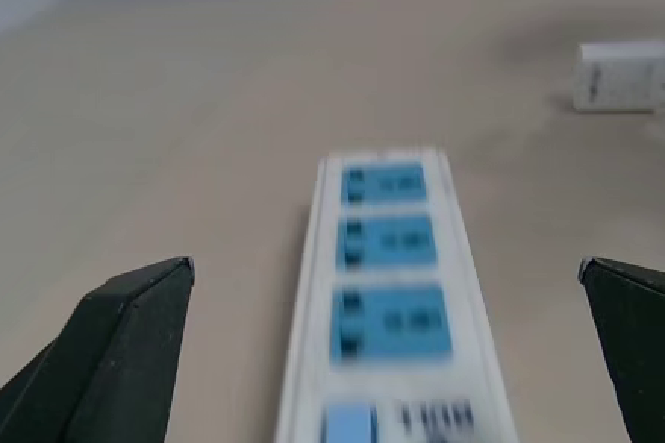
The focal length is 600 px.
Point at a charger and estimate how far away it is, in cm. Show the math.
Position in the image: (624, 75)
Endpoints: (573, 76), (664, 76)
Size in the image = 664 - 573 = 91 px
True size ≈ 4.6 cm
Distance from the camera = focal length * true size / size in the image = 600 * 4.6 / 91 = 30.3 cm
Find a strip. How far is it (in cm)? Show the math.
Position in the image: (397, 357)
Endpoints: (285, 372), (498, 365)
Size in the image = sqrt((498 - 285)^2 + (372 - 365)^2) = 213 px
True size ≈ 5.1 cm
Distance from the camera = focal length * true size / size in the image = 600 * 5.1 / 213 = 14.4 cm
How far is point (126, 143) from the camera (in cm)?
37.3
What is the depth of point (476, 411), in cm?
13.0
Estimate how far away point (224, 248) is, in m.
0.257
